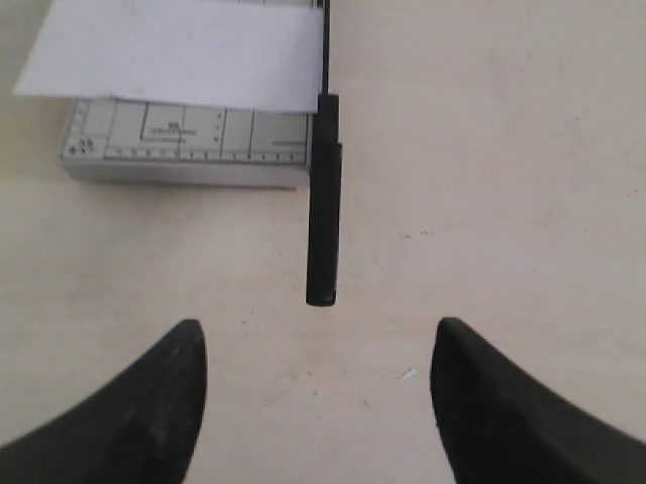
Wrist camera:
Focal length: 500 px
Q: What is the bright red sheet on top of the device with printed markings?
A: The sheet is white, not red, and it looks like a piece of paper.
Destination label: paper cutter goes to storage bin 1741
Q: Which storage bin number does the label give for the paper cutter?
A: The label gives storage bin 1741.
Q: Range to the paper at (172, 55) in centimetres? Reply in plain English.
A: 39.1 cm.
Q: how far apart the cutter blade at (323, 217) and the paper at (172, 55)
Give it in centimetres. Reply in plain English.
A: Around 19.9 cm.
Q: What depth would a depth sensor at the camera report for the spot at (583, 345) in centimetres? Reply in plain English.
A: Its depth is about 34.0 cm.
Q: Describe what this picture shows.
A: A paper cutter with a black handle and a white sheet lying on it sits on a pale surface, with two dark gripper fingers in the foreground.
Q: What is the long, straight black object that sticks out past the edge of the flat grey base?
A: It is the handle of a paper cutter.
